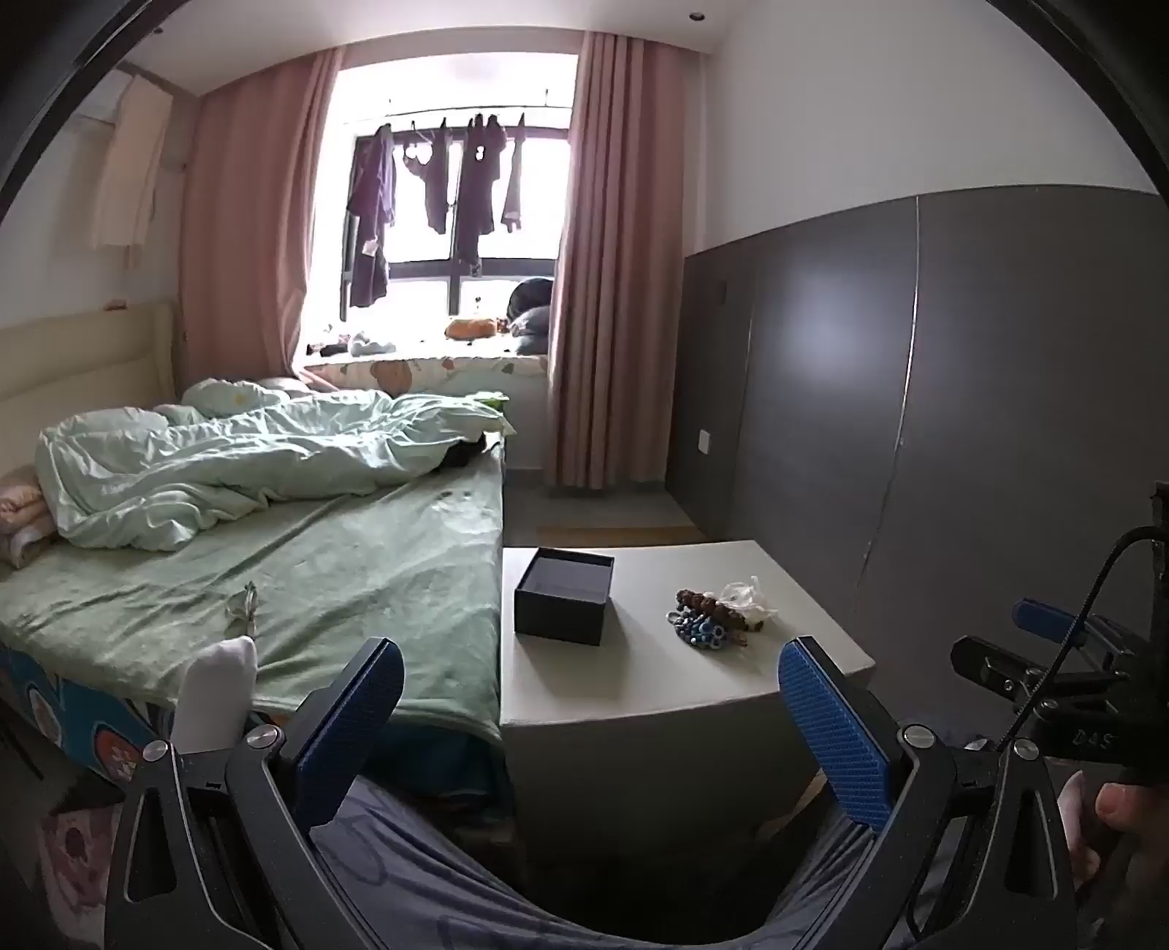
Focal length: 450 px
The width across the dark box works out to 0.108 m.
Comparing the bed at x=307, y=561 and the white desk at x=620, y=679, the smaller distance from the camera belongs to the white desk.
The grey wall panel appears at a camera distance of 0.614 m.
